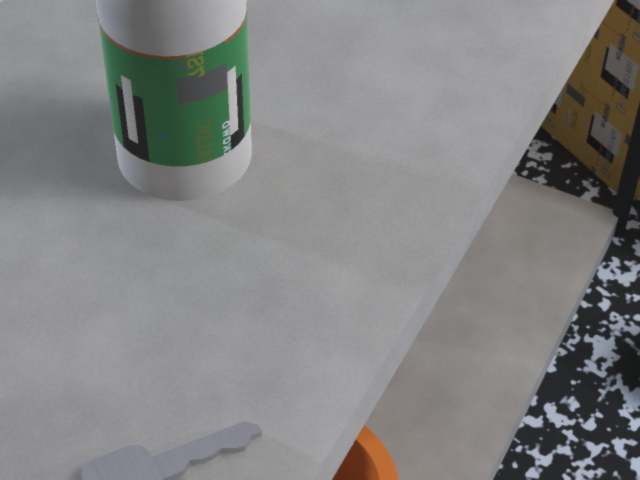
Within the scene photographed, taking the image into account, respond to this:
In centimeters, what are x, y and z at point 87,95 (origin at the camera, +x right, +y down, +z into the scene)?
(-7.7, -4.8, 45.4)

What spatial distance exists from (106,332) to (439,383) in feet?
1.14

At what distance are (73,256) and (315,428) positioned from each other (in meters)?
0.09

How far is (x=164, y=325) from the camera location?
0.39m

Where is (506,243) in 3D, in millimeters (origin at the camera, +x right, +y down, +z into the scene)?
(106, 2, 776)

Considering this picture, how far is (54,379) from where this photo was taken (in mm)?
376

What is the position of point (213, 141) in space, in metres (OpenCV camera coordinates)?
(-0.032, -0.029, 0.407)

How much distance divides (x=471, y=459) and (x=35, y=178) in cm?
32.6

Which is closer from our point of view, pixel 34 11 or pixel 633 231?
pixel 34 11

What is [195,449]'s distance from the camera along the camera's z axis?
1.173 ft

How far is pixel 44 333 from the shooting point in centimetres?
38.6

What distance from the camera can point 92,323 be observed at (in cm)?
38.9

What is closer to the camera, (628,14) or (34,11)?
(34,11)

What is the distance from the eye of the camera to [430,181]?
0.43 meters

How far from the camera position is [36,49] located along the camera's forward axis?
1.539 feet

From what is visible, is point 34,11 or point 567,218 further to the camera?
point 567,218

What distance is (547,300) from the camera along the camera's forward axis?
0.75 m

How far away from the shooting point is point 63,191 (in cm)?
42.4

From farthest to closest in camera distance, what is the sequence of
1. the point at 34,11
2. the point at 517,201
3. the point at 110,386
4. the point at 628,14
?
the point at 517,201, the point at 628,14, the point at 34,11, the point at 110,386

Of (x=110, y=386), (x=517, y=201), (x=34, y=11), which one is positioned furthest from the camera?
(x=517, y=201)

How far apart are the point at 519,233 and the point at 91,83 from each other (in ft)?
1.24

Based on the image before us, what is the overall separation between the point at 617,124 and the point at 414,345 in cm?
18.8

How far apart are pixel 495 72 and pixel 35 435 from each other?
0.20 metres
